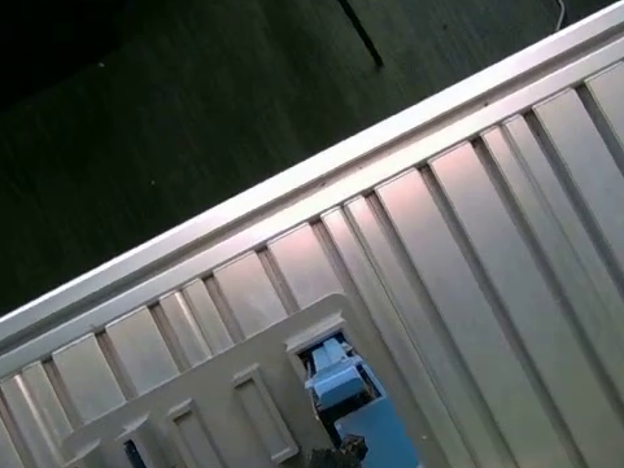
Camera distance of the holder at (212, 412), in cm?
31.6cm

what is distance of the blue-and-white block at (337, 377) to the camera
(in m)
0.178m

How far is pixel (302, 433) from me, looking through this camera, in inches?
12.4in

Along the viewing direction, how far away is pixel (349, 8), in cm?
110.2cm

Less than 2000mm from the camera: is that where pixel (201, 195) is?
yes

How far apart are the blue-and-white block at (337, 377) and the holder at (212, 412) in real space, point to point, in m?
0.168m

